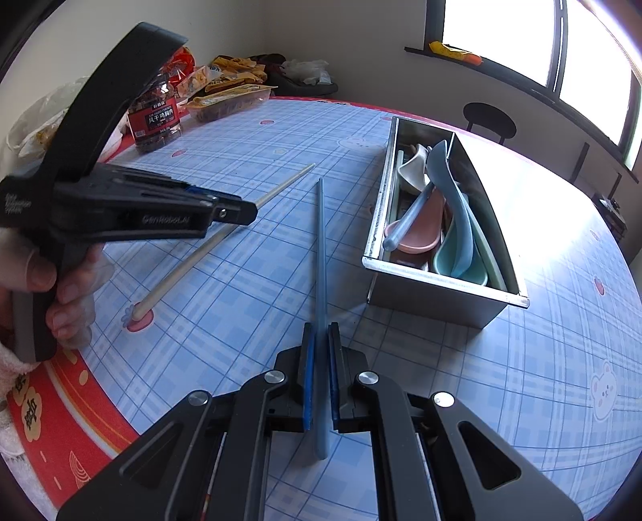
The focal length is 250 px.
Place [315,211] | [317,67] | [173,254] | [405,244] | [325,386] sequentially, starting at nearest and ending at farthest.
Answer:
[325,386] < [405,244] < [173,254] < [315,211] < [317,67]

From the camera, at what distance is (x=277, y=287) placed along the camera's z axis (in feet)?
0.50

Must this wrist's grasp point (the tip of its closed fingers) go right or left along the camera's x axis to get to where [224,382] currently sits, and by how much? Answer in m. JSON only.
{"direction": "left", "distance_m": 0.051}

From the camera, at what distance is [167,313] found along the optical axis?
139 millimetres

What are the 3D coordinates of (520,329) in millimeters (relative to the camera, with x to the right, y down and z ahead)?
(143, 45, 128)

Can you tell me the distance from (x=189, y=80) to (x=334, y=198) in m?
0.86

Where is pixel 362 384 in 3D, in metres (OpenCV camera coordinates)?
(0.014, 0.038, 0.072)

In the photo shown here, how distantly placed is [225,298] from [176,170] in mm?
231

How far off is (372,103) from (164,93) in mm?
1047

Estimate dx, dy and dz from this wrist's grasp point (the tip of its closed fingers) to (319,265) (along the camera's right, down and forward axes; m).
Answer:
(-0.001, -0.037, 0.035)

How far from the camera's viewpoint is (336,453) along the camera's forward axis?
0.09 meters

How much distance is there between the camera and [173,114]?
0.32 m

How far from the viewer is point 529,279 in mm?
156

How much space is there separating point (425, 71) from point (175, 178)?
1.17m

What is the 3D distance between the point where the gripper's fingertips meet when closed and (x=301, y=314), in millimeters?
19

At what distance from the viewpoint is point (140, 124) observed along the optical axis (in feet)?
0.95

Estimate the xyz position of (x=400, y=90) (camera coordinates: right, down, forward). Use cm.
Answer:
(39.0, -84.6, 91.7)

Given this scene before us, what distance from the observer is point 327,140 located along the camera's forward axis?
0.31m

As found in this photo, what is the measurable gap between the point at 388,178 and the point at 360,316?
99 mm

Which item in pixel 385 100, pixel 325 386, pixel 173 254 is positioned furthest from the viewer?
pixel 385 100

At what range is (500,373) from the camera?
0.362 feet

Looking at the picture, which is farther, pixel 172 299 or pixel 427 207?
pixel 427 207

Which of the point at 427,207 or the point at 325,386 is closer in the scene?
the point at 325,386

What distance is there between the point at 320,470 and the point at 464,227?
0.17 m

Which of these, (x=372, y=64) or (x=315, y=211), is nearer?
(x=315, y=211)

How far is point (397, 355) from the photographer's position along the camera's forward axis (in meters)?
0.12

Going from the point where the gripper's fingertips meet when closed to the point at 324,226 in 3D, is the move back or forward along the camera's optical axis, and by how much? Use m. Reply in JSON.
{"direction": "forward", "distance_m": 0.060}
